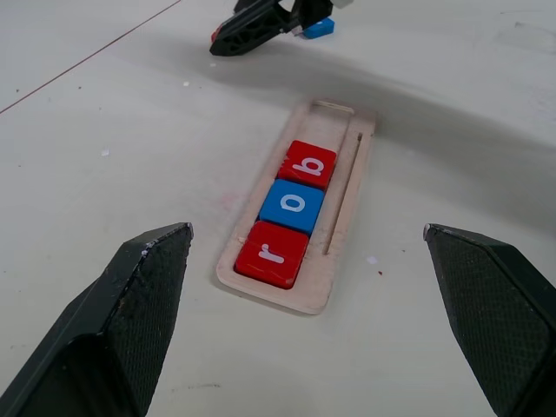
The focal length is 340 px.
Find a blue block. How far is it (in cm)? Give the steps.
Location: (292, 204)
Edges: (267, 197), (317, 213)
Size in pixels = sqrt((317 - 267)^2 + (213 - 197)^2) = 52 px
True size: about 3.1 cm
Distance from the camera = focal length * true size / size in pixels = 340 * 3.1 / 52 = 20.3 cm
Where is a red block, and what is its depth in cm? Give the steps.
Location: (273, 251)
Edges: (244, 244), (299, 263)
Size in pixels = sqrt((299 - 244)^2 + (263 - 244)^2) = 58 px
True size: about 3.0 cm
Distance from the camera = focal length * true size / size in pixels = 340 * 3.0 / 58 = 17.6 cm
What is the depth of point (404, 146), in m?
0.241
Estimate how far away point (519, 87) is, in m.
0.295
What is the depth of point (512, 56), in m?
0.326
